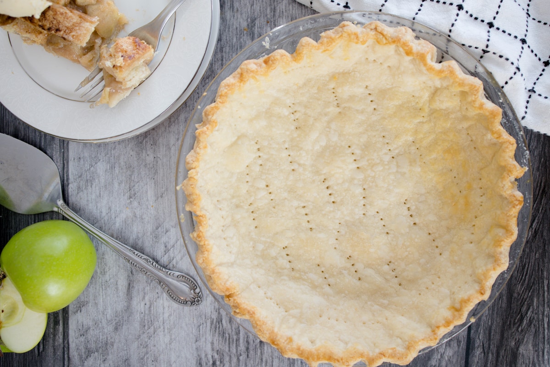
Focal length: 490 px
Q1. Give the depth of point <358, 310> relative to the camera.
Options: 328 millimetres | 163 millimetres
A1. 328 millimetres

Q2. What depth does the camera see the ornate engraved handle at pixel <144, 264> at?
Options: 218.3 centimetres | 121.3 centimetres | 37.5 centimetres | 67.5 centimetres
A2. 37.5 centimetres

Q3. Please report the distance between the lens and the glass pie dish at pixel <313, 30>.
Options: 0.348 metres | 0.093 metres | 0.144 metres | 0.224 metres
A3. 0.348 metres

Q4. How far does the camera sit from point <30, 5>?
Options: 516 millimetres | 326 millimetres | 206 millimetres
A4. 326 millimetres

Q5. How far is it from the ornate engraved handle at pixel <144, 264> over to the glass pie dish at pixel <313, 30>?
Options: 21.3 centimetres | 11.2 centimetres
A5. 21.3 centimetres

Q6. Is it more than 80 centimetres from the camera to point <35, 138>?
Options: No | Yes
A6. No

